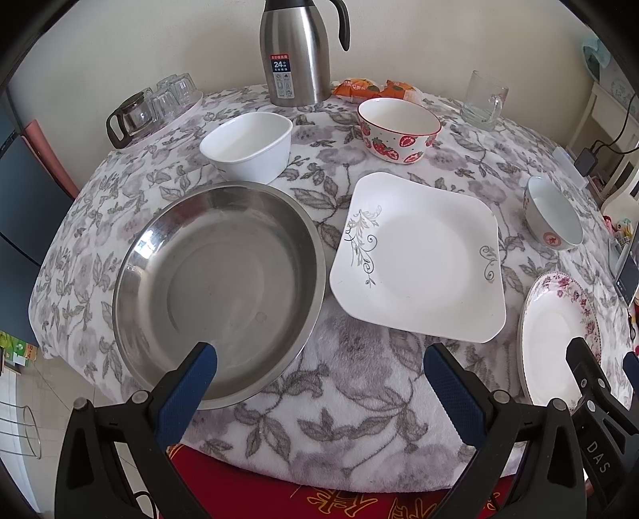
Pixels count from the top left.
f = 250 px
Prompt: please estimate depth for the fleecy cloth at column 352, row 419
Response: 17.3 centimetres

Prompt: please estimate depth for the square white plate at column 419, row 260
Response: 22.7 centimetres

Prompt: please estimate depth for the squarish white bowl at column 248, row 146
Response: 31.4 centimetres

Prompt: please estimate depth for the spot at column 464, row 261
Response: 22.2 centimetres

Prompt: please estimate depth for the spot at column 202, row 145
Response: 25.0 centimetres

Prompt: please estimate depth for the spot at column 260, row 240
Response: 25.3 centimetres

